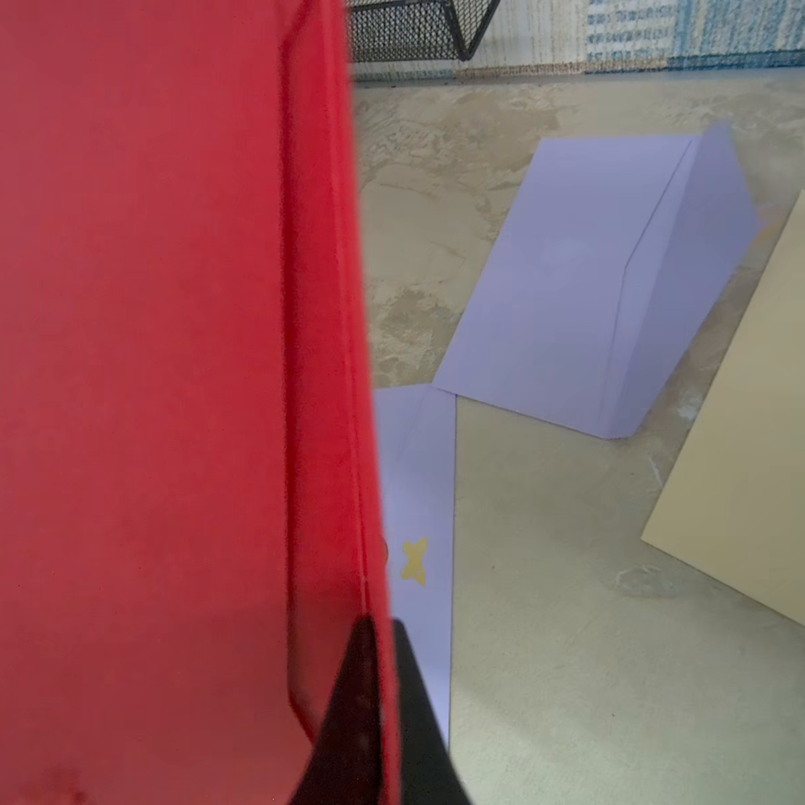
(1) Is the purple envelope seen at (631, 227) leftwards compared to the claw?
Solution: no
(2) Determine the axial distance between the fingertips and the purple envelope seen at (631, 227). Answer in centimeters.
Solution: 26.1 centimeters
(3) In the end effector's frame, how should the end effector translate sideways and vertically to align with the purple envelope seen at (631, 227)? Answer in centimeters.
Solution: right: 17.1 centimeters, up: 4.8 centimeters
